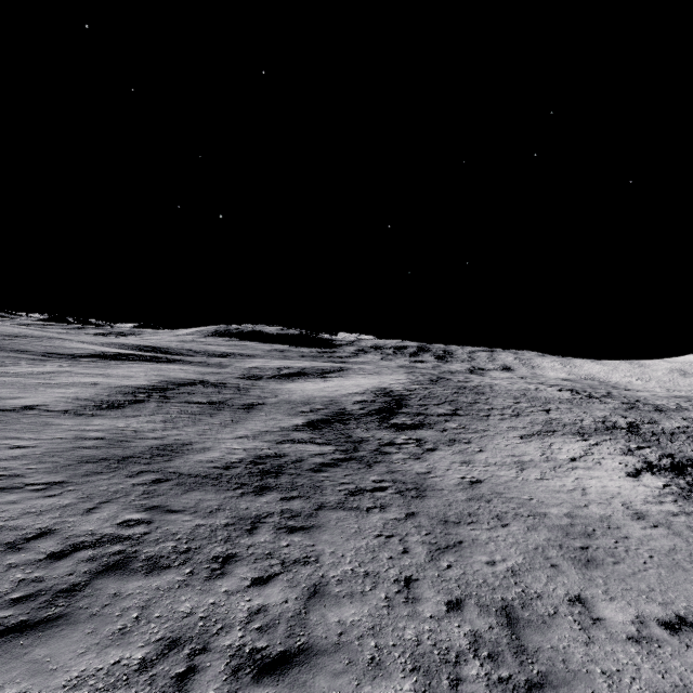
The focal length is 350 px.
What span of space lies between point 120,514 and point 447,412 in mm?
25331

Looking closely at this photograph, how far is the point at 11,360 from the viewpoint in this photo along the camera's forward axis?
105ft

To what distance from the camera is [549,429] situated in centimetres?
2702

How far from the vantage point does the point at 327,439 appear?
19.9 metres

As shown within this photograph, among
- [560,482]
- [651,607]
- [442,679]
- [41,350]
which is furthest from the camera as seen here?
[41,350]

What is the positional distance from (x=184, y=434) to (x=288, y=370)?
33.6 metres

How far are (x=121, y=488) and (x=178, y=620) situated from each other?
5.80m

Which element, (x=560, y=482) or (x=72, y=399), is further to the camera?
(x=72, y=399)

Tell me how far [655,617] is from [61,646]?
1168 cm

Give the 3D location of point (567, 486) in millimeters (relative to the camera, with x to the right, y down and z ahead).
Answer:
(10325, 6538, 16156)

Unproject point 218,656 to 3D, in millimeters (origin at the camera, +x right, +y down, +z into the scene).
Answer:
(-1998, 4830, 5395)

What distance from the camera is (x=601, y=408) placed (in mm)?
35906

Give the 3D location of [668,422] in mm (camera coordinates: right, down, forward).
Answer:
(28922, 6854, 31109)

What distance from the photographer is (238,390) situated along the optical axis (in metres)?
30.8

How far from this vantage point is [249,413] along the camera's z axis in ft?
77.2

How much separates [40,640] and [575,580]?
11.3 metres

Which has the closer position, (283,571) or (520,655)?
(520,655)

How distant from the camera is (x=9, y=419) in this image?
15344 mm

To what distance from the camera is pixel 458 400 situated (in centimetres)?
3469

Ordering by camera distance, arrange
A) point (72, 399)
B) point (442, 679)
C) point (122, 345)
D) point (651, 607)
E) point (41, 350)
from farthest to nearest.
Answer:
point (122, 345) → point (41, 350) → point (72, 399) → point (651, 607) → point (442, 679)

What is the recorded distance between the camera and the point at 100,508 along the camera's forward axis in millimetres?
9055

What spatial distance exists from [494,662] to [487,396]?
34.4 metres

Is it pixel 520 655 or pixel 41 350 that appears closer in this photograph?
pixel 520 655
